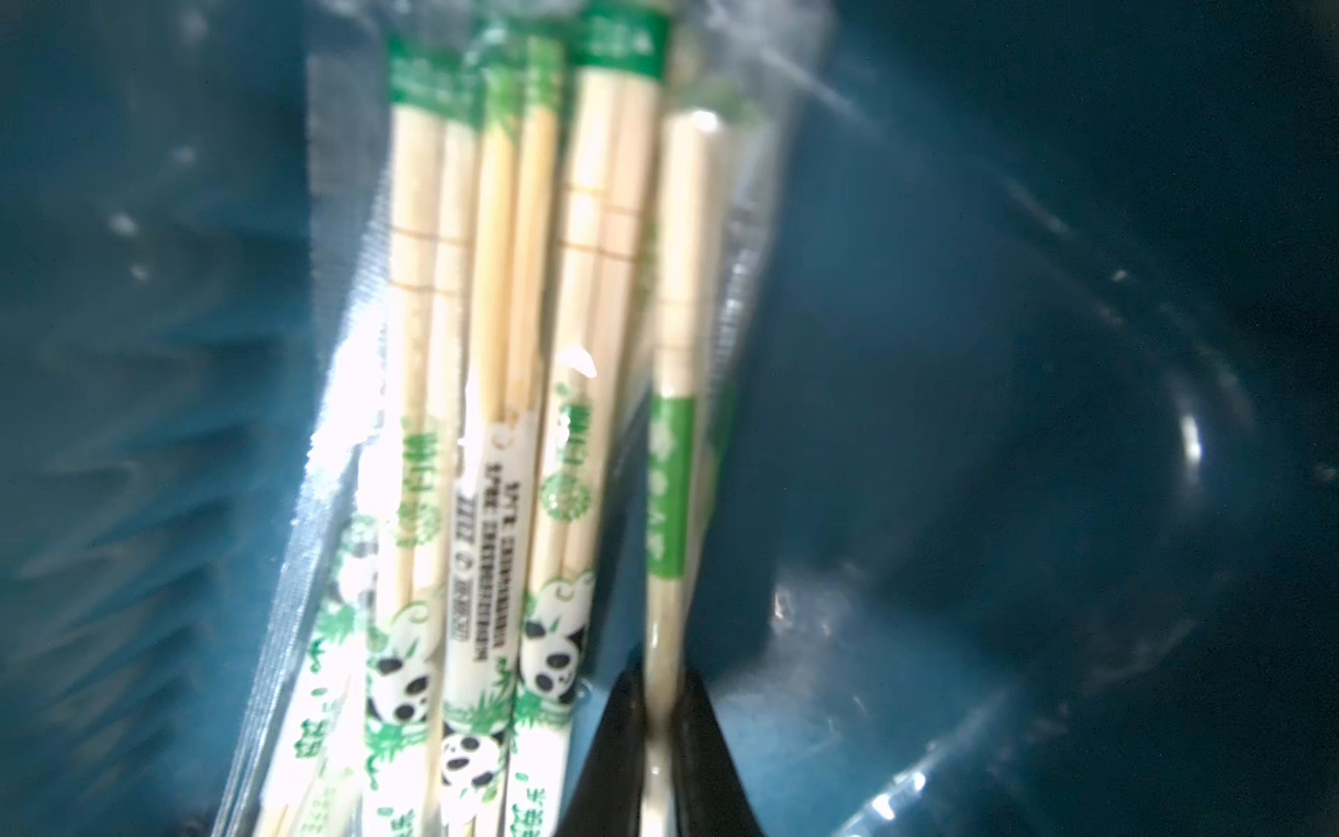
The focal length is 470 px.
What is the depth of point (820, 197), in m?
0.06
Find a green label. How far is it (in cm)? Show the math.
Location: (671, 411)
Edges: (663, 577), (673, 398)
Size in the image = sqrt((673 - 663)^2 + (577 - 398)^2) = 179 px
Actual size: about 2.6 cm
Distance = focal length * actual size / size in the image = 470 * 2.6 / 179 = 6.8 cm
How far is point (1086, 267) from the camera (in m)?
0.06
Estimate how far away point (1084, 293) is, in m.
0.06
